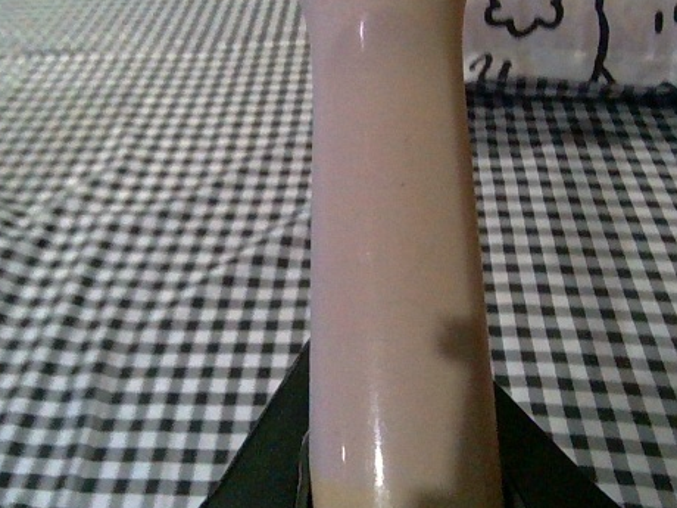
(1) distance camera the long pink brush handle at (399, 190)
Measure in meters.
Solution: ~0.078 meters
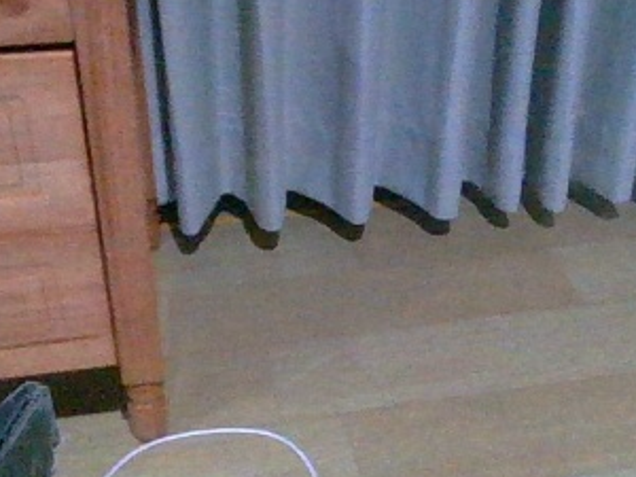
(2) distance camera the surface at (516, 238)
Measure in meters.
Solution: ~1.186 meters
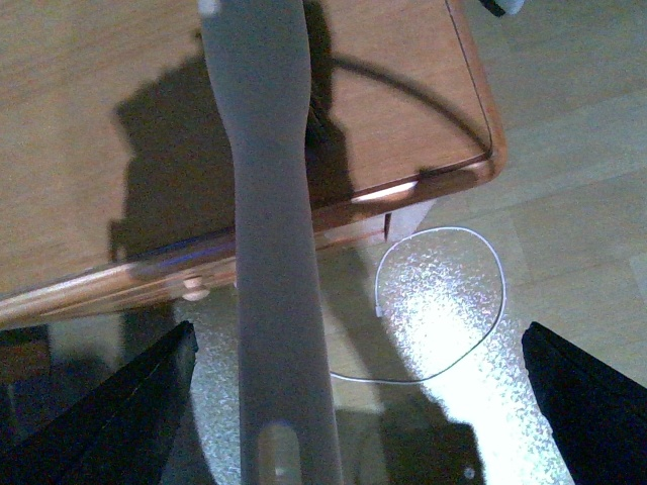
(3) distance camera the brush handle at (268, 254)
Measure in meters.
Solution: ~0.108 meters
